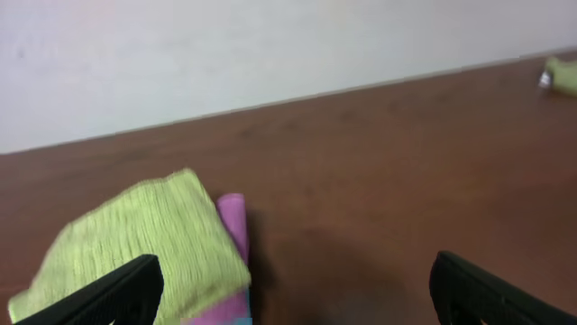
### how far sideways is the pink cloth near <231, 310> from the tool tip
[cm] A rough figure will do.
5 cm to the left

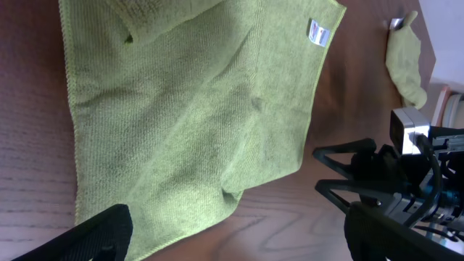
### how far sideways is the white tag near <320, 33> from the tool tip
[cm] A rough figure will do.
12 cm to the right

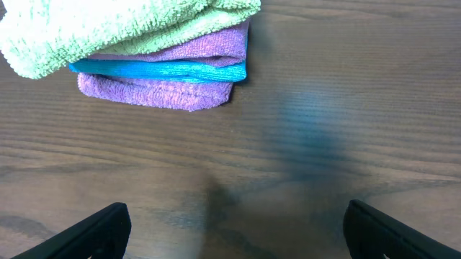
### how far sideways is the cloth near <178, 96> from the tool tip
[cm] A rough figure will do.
5 cm to the left

